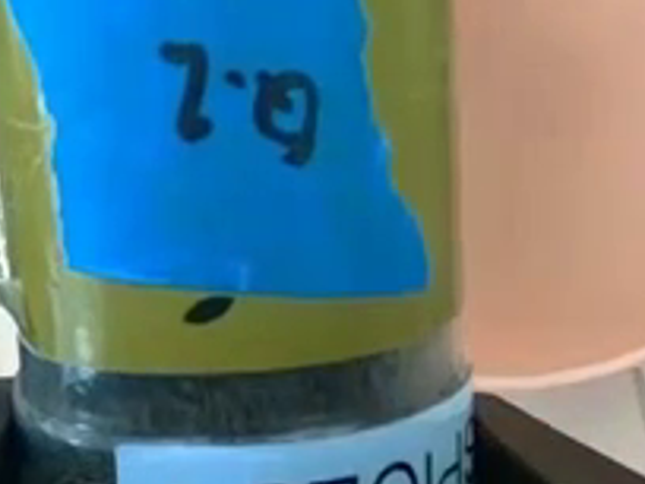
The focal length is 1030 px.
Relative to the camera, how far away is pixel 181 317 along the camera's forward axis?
7.6cm

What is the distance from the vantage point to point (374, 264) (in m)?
0.080

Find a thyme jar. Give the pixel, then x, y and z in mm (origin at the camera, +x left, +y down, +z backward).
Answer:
[210, 156], at (8, -6, -74)

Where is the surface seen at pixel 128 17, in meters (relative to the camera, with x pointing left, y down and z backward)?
(0.014, -0.016, -0.073)

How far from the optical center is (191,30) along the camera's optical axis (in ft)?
0.238

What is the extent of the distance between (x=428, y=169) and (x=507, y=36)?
9.09 inches

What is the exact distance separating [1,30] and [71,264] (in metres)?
0.019

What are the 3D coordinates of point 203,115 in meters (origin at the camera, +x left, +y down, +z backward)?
(0.009, -0.009, -0.074)

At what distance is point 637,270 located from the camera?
28.0cm

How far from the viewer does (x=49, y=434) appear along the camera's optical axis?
0.082 meters

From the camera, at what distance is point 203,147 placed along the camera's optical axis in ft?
0.243

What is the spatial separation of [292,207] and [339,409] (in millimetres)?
16

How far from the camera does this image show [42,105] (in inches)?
2.99

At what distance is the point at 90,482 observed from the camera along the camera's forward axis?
0.080 meters
